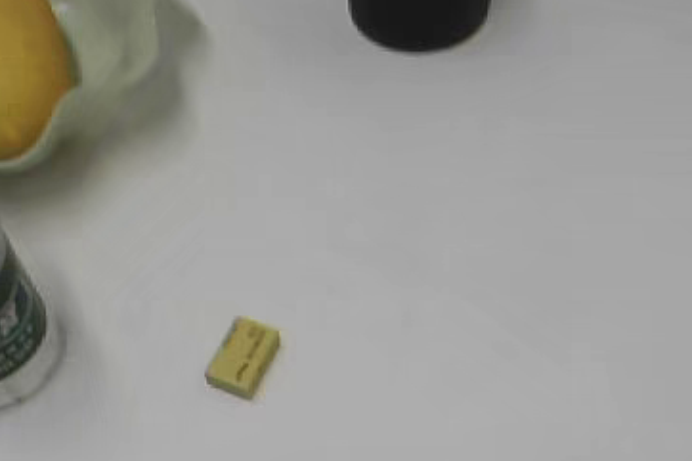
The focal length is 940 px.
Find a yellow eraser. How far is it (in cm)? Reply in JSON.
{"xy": [239, 364], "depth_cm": 40.0}
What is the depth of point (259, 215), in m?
0.453
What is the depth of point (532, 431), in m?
0.389
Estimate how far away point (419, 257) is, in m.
0.436
